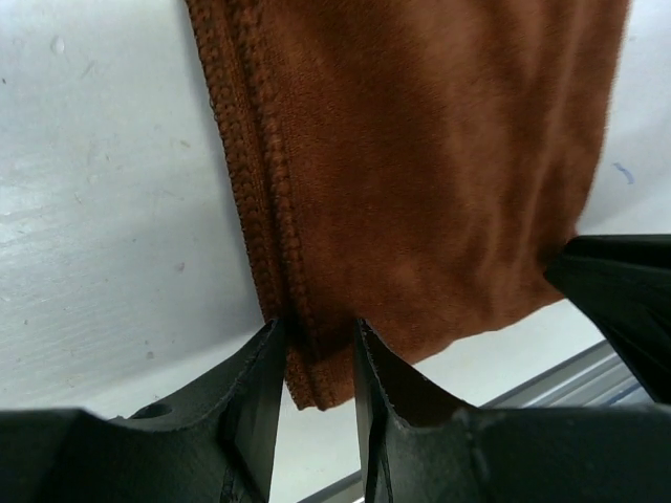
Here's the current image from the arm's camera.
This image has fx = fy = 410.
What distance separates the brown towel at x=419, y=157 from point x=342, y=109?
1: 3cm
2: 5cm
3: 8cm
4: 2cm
1

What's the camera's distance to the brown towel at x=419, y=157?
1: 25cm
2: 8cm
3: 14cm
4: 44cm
3

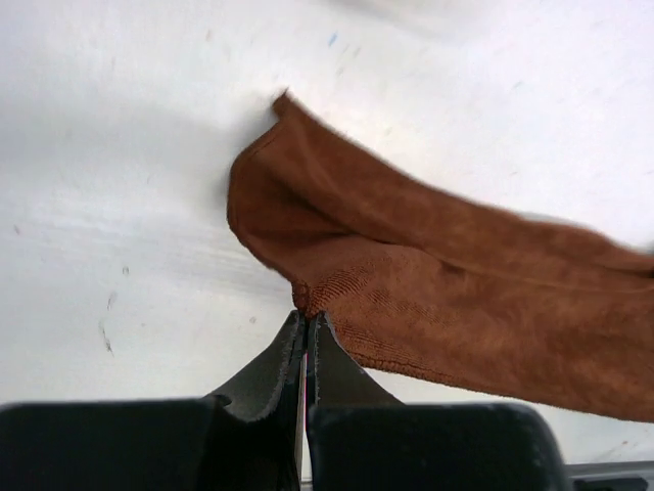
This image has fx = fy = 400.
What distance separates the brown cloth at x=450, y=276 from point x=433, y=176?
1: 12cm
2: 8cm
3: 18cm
2

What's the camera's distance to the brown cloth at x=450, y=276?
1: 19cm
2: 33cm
2

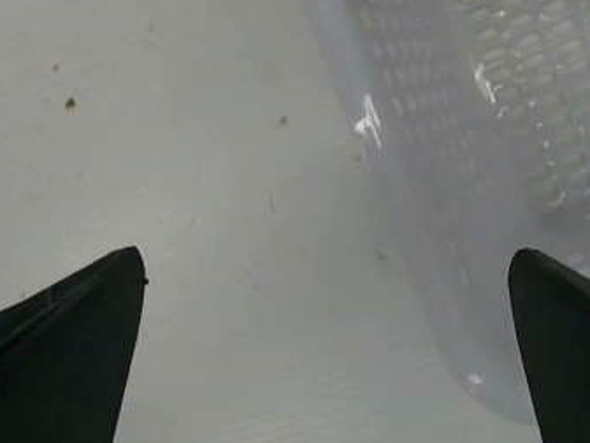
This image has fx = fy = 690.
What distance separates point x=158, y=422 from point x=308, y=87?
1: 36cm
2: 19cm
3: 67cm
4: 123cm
2

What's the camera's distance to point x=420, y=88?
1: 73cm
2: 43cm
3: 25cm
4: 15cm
3

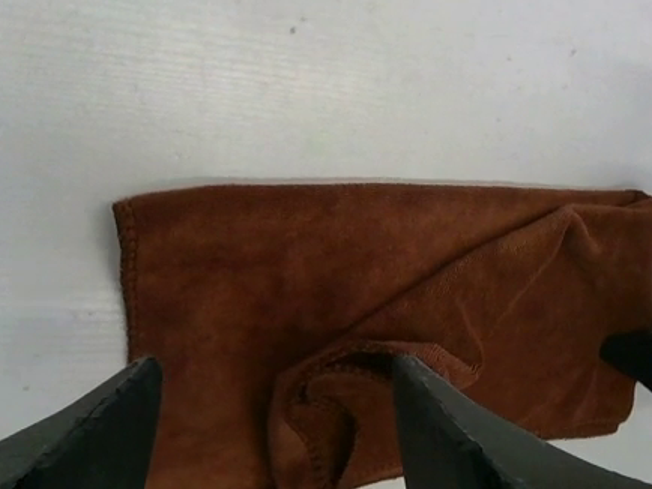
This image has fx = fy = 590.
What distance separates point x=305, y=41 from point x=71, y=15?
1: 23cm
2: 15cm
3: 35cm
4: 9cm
4

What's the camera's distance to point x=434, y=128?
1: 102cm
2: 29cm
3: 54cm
2

